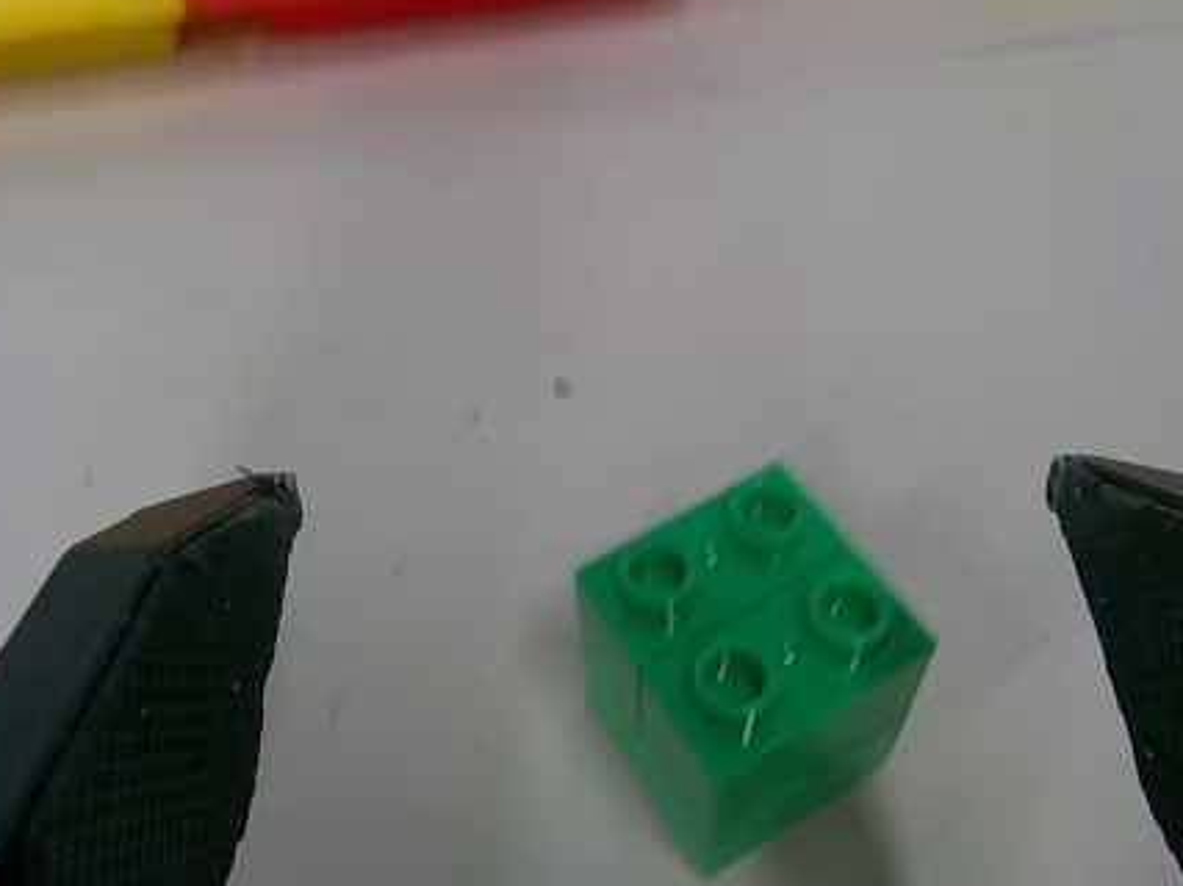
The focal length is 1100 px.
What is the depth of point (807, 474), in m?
0.172
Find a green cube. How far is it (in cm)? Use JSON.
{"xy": [754, 663], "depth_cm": 12.0}
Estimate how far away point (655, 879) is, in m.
0.135
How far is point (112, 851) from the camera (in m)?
0.064
